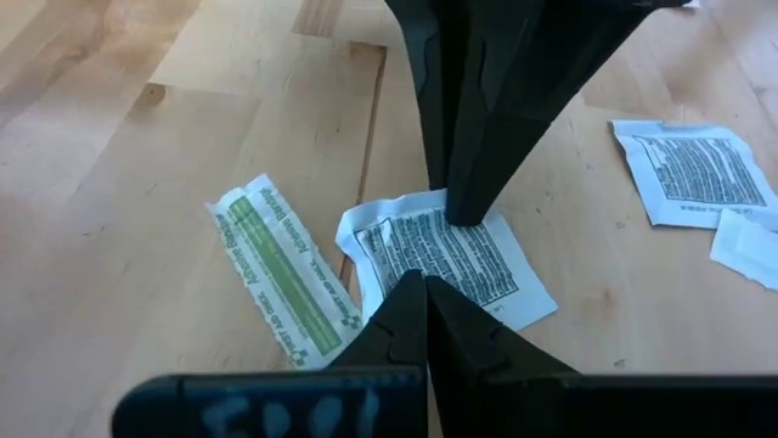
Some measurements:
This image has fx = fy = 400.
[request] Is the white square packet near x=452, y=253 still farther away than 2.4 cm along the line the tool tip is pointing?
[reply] No
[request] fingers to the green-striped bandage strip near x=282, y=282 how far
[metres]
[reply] The green-striped bandage strip near x=282, y=282 is 0.041 m away.
